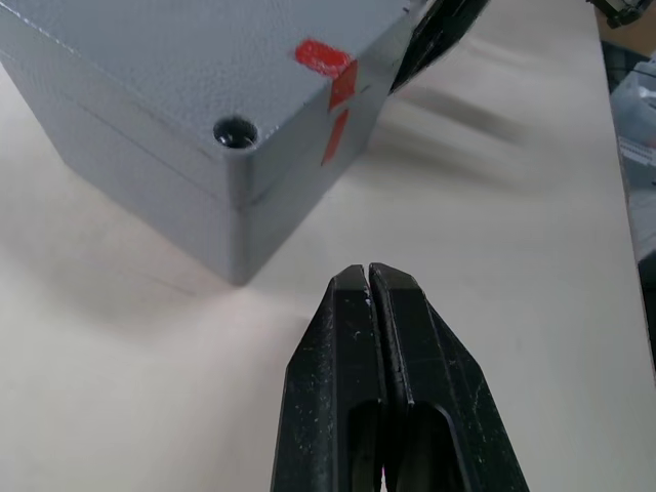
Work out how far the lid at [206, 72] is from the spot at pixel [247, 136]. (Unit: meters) 0.018 m
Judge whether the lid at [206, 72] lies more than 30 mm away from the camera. yes
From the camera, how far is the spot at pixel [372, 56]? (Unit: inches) 3.8 in
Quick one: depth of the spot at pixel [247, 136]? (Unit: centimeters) 7.0 cm
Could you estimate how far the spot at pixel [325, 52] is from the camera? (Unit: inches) 3.3 in
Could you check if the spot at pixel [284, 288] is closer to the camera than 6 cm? no
